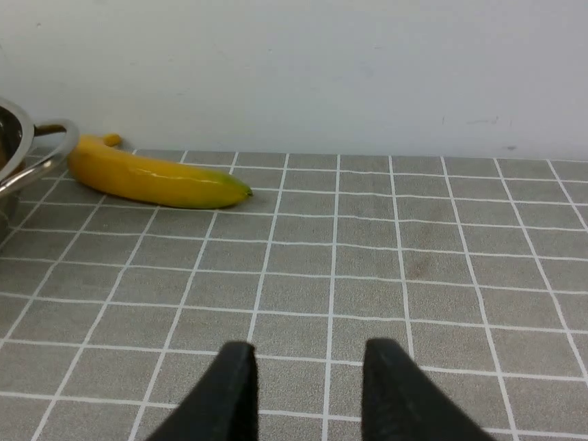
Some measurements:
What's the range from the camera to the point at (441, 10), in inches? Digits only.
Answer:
18.9
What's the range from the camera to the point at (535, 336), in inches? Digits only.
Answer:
13.6
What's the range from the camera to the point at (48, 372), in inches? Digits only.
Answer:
12.6
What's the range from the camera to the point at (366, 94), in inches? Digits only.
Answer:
20.6
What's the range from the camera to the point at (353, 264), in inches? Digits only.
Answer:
15.8
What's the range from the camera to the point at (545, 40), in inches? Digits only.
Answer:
19.3
